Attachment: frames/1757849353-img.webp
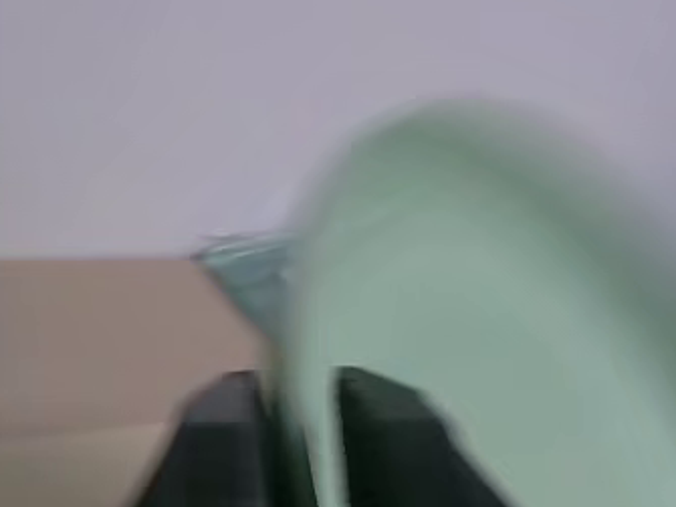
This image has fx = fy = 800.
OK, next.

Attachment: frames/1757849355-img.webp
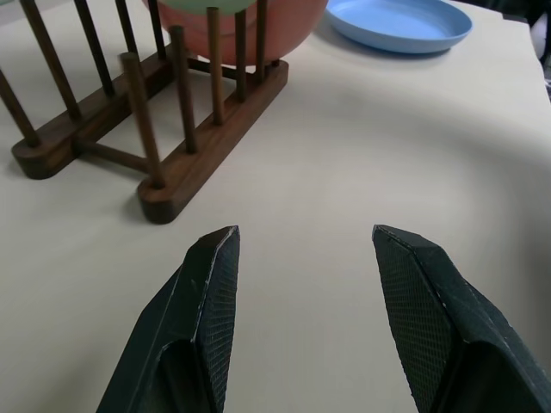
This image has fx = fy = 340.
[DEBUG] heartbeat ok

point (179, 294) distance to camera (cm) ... 6.8
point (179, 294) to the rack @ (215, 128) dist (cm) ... 19.3
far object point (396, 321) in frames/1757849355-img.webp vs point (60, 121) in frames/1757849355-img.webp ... point (60, 121) in frames/1757849355-img.webp
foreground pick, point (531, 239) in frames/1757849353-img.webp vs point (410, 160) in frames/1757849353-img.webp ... point (410, 160) in frames/1757849353-img.webp
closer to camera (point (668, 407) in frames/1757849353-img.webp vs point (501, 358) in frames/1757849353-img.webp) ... point (501, 358) in frames/1757849353-img.webp
